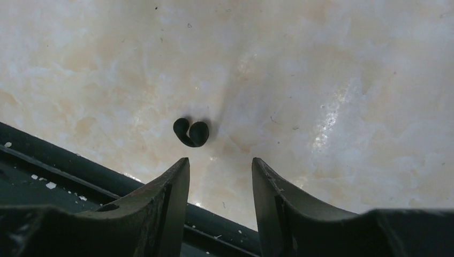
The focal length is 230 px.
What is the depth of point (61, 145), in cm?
20.7
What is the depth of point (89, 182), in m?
0.22
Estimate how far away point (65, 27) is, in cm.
17.7
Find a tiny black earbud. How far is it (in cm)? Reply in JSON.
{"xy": [199, 131], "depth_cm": 17.0}
